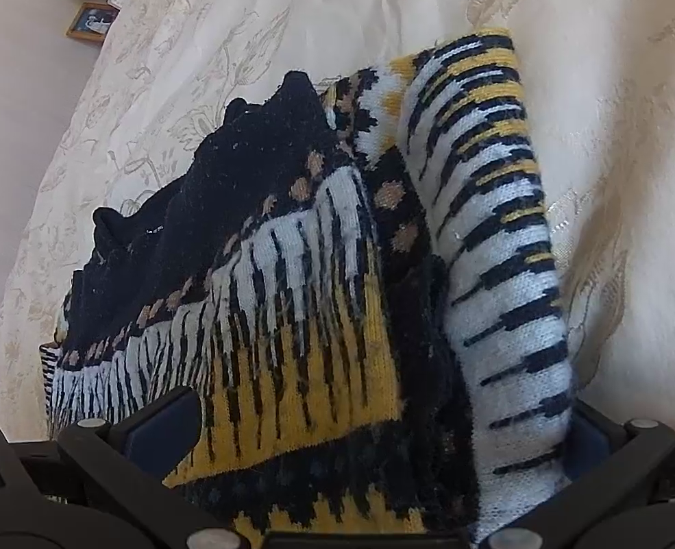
Question: In this image, which is closer: the spot at pixel 615,263 or the spot at pixel 26,282?
Answer: The spot at pixel 615,263

Question: Distance between the spot at pixel 51,262 and the spot at pixel 615,263 please
Report lengths in centimetres.
Answer: 67.5 centimetres

Question: Guess how far the spot at pixel 46,321 is from the lens. Report lengths in centimetres.
Answer: 53.7 centimetres

Question: how about the spot at pixel 359,543, is it farther than 2.4 centimetres from the camera
Answer: Yes

Question: The spot at pixel 597,480 — depth? Report lengths in centimetres.
Answer: 6.5 centimetres

Question: How far away does the spot at pixel 51,262 sit from the point where this was shot? Report lengths in centimetres.
Answer: 61.0 centimetres

Question: How far does the camera sit from the spot at pixel 94,367? Report lengths in centimetres.
Answer: 32.0 centimetres

